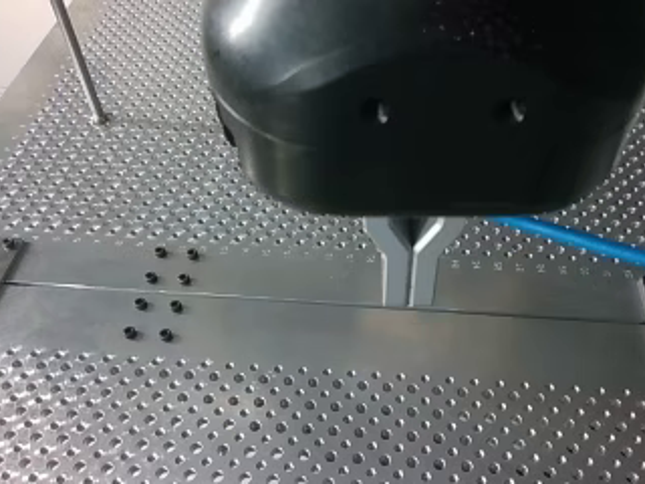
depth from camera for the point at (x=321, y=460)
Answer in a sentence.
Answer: From where the picture was taken, the point at (x=321, y=460) is about 447 mm away.
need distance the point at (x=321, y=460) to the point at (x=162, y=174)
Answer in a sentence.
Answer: distance from the point at (x=321, y=460) to the point at (x=162, y=174) is roughly 359 mm
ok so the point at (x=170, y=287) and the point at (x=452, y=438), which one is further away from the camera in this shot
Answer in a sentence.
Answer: In terms of distance to the camera, between the point at (x=170, y=287) and the point at (x=452, y=438) the larger belongs to the point at (x=170, y=287).
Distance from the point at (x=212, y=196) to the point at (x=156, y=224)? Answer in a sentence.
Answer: Between the point at (x=156, y=224) and the point at (x=212, y=196), the distance is 63 mm.
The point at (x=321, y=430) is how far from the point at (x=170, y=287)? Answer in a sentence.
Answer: The straight-line distance between the point at (x=170, y=287) and the point at (x=321, y=430) is 196 mm.
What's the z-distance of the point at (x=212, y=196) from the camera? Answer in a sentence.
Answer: The camera is separated from the point at (x=212, y=196) by 638 mm.
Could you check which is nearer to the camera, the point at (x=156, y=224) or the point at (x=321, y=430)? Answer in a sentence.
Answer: Between the point at (x=321, y=430) and the point at (x=156, y=224), the nearer to the camera turns out to be the point at (x=321, y=430).
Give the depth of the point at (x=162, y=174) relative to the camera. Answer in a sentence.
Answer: The point at (x=162, y=174) appears at a camera distance of 663 mm.
